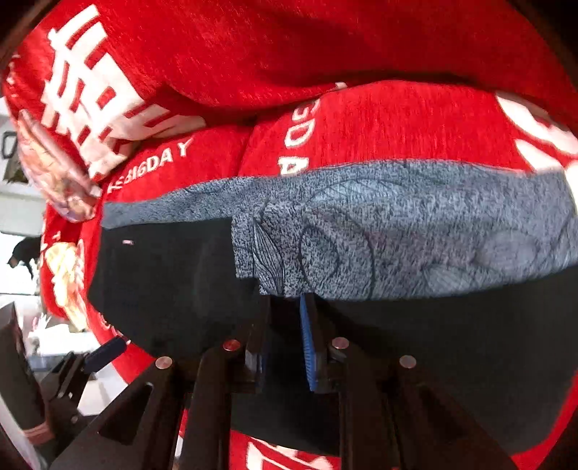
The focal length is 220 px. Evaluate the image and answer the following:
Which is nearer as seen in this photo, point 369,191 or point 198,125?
point 369,191

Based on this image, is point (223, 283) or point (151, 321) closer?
point (223, 283)

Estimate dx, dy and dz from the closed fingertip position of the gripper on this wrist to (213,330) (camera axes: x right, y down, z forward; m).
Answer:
(-0.057, 0.031, 0.031)

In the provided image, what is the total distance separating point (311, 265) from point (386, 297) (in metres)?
0.042

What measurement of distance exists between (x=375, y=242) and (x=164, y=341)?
213 mm

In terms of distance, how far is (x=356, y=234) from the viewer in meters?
0.103

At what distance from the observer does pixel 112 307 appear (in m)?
0.248

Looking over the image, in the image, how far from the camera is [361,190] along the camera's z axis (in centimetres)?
11.2

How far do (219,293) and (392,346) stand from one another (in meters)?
0.126

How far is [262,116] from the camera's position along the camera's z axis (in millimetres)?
224

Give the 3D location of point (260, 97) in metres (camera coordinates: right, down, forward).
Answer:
(-0.024, -0.151, 0.188)

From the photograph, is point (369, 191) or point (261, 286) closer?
point (369, 191)

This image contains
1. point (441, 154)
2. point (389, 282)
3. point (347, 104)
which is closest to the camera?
point (389, 282)

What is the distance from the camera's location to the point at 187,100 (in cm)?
18.8

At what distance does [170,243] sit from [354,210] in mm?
182

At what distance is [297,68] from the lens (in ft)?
0.505

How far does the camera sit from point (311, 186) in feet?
0.423

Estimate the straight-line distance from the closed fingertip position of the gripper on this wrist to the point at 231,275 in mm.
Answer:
52

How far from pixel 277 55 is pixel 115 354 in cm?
32.6

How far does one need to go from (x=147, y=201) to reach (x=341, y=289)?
0.737ft

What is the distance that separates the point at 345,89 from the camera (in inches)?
6.44

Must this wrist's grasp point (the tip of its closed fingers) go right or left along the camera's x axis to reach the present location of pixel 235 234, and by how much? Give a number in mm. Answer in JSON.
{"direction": "left", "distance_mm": 33}

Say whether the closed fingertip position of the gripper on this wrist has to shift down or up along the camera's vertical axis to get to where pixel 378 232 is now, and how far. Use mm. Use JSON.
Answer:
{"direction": "up", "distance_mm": 43}

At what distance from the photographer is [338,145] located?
6.29 inches

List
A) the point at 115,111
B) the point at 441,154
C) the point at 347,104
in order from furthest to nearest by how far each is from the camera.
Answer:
1. the point at 115,111
2. the point at 347,104
3. the point at 441,154

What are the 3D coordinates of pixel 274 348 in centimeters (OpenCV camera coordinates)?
(-0.6, 6.1, 12.2)

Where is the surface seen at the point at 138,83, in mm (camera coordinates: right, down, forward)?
(-153, -170, 147)
